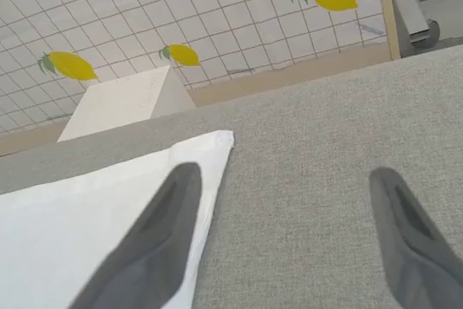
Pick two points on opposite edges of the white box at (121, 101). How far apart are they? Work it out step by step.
True size ≈ 24.0 cm
Opposite edges: (73, 113), (184, 86)
Size in pixels = √((184 − 73)² + (113 − 86)²) = 114 px
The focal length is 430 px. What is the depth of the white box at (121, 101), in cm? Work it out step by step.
Distance = focal length × true size ÷ size in pixels = 430 × 24.0 ÷ 114 = 90.5 cm
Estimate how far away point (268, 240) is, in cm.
24.3
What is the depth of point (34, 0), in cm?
81.7
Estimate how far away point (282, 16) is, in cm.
80.2
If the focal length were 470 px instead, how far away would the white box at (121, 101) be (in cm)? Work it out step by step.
Distance = focal length × true size ÷ size in pixels = 470 × 24.0 ÷ 114 = 98.9 cm
